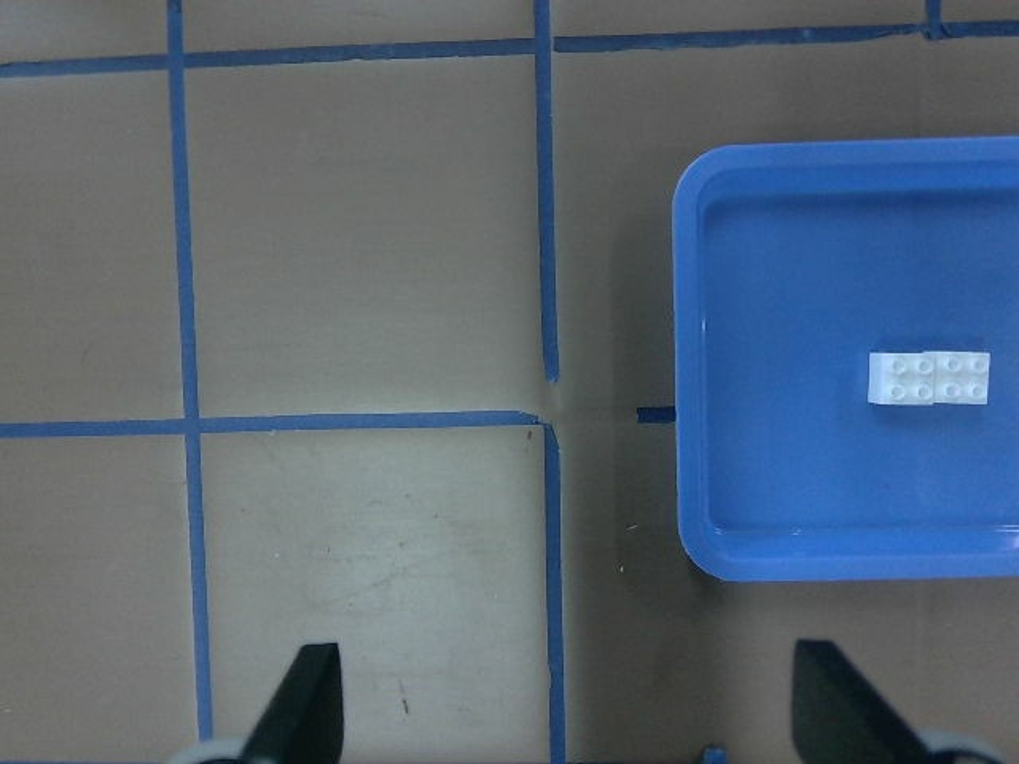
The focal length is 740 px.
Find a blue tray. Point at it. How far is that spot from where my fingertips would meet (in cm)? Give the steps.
Where the fingertips would meet: at (570, 649), depth: about 16.0 cm
Blue tray: at (822, 253), depth: about 47.3 cm
Ahead = object depth - fingertip depth = 47.3 - 16.0 = 31.3 cm
Right of the fingertips: about 18.5 cm
Down from the fingertips: about -14.2 cm
Straight-line distance = sqrt(ahead^2 + right^2 + down^2) = sqrt(31.3^2 + 18.5^2 + (-14.2)^2) = 39.0 cm
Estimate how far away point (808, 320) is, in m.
0.475
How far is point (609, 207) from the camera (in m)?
0.478
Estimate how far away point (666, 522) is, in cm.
48.6
